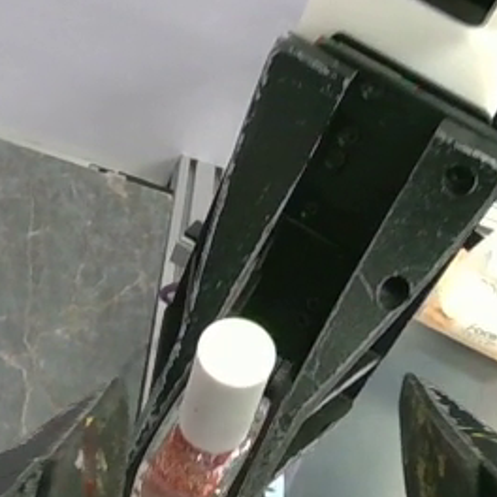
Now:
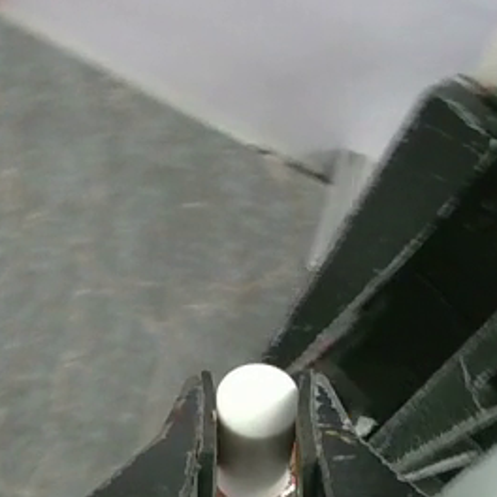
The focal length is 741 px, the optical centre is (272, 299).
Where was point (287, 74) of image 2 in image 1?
[109, 90]
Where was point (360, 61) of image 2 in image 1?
[179, 68]
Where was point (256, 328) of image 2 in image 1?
[120, 343]
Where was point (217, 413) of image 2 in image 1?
moved
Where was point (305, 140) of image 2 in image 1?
[141, 154]
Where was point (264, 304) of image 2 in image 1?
[124, 317]
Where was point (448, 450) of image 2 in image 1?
moved
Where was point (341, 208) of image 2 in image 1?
[186, 213]
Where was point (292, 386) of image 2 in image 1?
moved
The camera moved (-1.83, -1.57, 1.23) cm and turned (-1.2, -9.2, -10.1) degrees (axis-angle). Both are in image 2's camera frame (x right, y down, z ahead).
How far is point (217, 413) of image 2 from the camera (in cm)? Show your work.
In image 1: it moved, so can't triangulate
Depth ≈ 12.6 cm
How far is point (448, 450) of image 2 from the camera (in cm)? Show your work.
In image 1: it moved, so can't triangulate
Depth ≈ 17.3 cm
